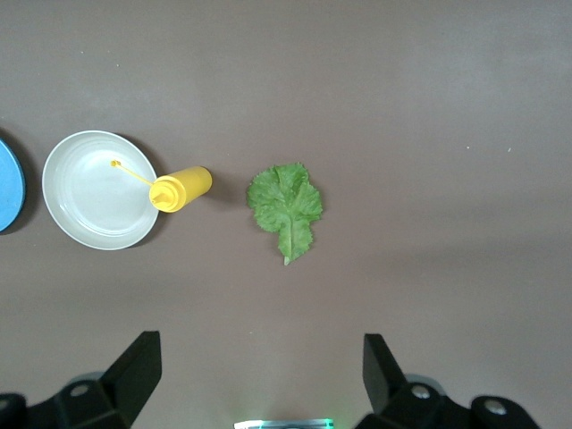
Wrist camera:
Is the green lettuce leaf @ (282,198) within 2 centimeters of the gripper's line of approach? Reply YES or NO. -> NO
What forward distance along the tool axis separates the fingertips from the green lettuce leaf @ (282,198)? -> 40.8 centimeters
